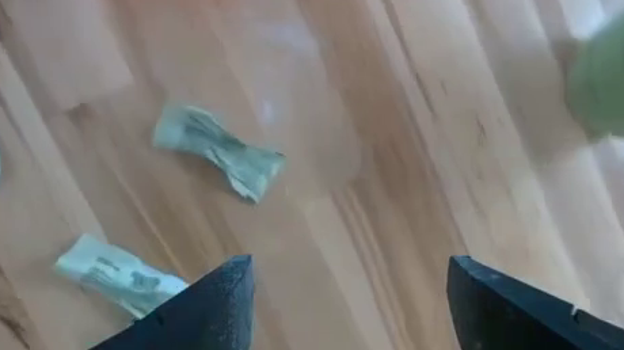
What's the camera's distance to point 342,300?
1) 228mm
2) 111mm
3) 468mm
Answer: 1
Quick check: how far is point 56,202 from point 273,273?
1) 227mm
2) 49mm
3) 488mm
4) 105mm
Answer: 4
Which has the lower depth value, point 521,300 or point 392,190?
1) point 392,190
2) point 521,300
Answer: 2
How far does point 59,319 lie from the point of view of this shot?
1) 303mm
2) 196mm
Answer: 2
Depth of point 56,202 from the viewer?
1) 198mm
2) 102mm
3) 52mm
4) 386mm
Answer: 1
